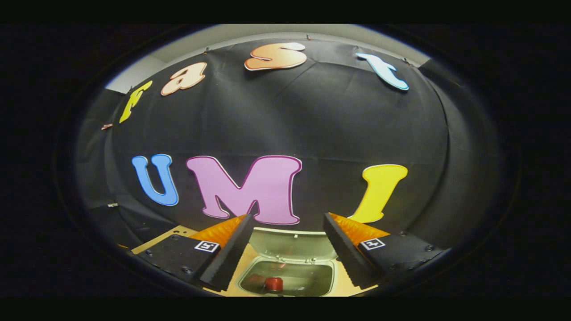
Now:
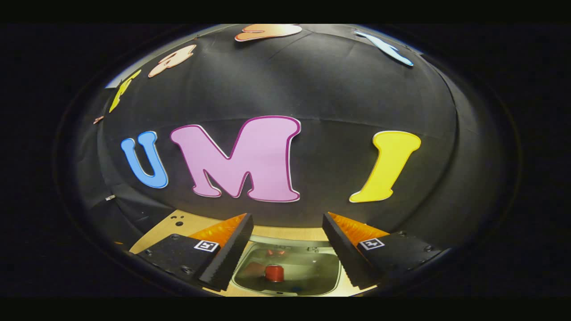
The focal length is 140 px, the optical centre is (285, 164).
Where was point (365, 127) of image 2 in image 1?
[356, 163]
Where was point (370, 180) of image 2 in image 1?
[361, 206]
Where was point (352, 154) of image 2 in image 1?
[344, 186]
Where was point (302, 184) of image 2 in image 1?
[301, 210]
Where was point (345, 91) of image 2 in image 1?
[340, 133]
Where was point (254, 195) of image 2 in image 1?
[259, 219]
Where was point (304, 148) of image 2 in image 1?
[304, 181]
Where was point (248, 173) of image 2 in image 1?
[255, 201]
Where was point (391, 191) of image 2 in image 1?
[381, 214]
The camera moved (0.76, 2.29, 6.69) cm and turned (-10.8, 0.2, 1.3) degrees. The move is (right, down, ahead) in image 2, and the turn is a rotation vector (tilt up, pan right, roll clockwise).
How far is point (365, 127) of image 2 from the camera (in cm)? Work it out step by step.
Same point in image 1: (356, 163)
Lens distortion: too large to triangulate
Depth ≈ 28.4 cm
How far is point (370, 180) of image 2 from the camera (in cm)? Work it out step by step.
Same point in image 1: (361, 206)
Lens distortion: too large to triangulate
Depth ≈ 35.4 cm
